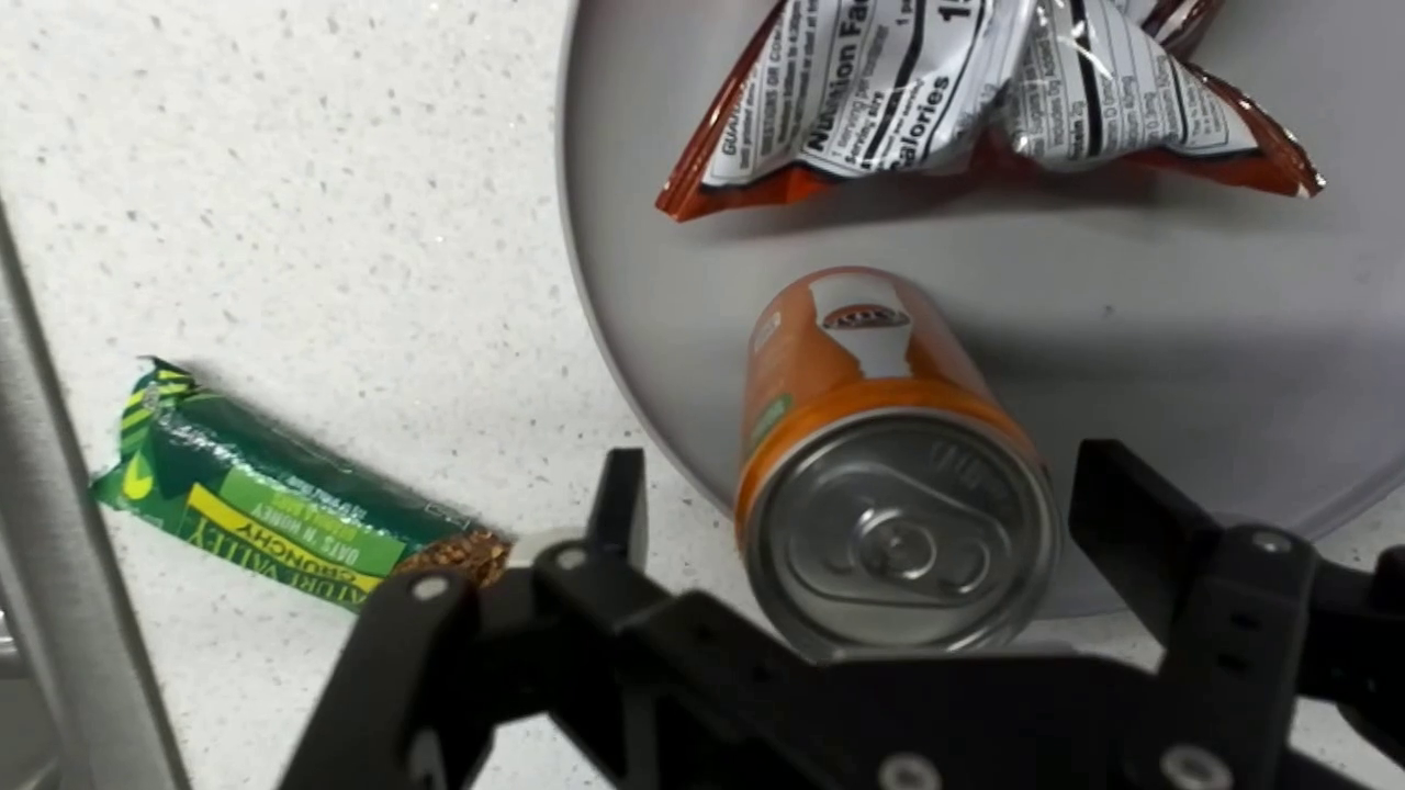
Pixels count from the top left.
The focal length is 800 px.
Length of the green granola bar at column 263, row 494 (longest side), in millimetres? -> 95 mm
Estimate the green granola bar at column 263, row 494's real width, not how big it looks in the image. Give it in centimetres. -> 4.2 cm
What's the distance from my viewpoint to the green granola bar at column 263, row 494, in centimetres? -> 23.1 cm
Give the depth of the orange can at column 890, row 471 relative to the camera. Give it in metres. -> 0.136 m
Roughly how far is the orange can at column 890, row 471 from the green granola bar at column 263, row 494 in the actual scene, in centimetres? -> 18.6 cm
